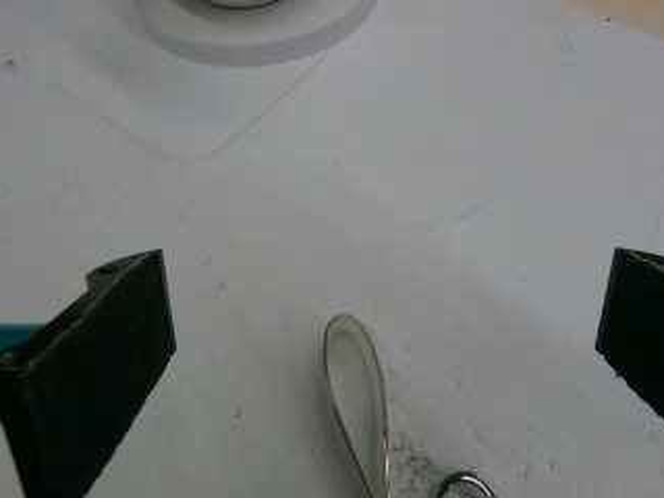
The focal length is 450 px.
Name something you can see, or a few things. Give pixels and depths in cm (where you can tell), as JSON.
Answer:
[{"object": "keychain strap", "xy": [360, 399], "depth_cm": 17.7}, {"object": "metal ring", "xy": [465, 486]}]

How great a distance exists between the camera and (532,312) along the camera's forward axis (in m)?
0.191

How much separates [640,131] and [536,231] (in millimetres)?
91

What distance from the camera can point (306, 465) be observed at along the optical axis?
0.546 feet

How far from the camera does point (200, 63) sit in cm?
27.9

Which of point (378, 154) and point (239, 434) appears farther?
point (378, 154)

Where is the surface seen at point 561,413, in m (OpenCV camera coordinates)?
(0.088, 0.063, 0.171)

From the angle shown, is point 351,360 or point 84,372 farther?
point 351,360

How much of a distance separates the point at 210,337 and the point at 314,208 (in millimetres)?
78

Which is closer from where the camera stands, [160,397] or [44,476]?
[44,476]

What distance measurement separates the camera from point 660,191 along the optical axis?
0.217 metres

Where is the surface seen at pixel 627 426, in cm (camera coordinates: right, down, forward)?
(11.1, 6.7, 16.7)

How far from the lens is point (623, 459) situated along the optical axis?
162 mm

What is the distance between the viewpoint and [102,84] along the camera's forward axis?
0.274 meters

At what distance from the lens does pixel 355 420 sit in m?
0.173

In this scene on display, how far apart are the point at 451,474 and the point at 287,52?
0.239m

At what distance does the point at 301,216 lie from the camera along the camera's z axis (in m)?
0.220

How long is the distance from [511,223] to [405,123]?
3.14 inches
